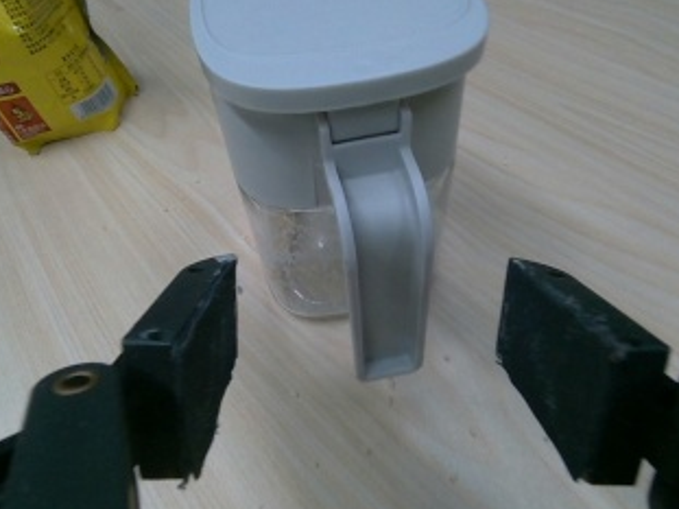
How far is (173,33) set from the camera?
0.357 metres

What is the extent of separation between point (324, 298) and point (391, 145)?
81 mm

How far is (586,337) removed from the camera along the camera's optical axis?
0.075 meters

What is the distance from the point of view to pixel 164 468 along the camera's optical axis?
0.070m

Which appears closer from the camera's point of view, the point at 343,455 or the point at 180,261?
the point at 343,455

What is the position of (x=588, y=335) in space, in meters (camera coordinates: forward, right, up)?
(0.075, 0.038, -0.013)

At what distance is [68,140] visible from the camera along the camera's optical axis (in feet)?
0.929

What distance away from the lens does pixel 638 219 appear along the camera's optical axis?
223 millimetres

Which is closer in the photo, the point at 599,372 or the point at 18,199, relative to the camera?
the point at 599,372

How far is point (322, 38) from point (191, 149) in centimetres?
17.8

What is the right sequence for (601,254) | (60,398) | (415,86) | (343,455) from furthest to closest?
(601,254)
(343,455)
(415,86)
(60,398)

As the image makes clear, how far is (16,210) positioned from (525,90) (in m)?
0.298

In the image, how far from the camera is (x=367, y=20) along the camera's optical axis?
11.6 centimetres

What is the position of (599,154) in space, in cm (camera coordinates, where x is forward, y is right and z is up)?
(25.2, 13.6, 5.3)

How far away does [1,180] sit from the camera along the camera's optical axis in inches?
10.38

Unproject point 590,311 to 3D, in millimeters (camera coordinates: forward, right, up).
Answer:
(78, 41, -9)

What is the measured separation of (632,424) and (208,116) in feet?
0.900

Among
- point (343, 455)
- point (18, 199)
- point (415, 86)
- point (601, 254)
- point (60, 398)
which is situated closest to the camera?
point (60, 398)

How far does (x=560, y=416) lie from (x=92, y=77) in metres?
0.286

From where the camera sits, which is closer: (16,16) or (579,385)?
(579,385)

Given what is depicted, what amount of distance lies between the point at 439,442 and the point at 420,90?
0.119 m

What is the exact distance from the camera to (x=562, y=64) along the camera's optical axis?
0.997 ft

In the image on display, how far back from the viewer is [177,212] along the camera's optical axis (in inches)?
9.46
